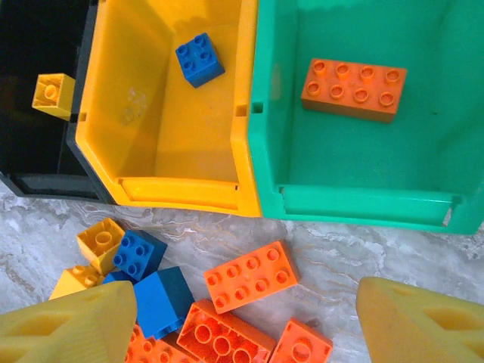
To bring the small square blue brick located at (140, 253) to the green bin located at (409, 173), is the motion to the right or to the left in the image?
Right.
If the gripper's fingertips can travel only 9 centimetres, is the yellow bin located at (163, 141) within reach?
No.
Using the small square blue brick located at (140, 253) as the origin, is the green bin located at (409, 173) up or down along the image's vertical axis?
Up.
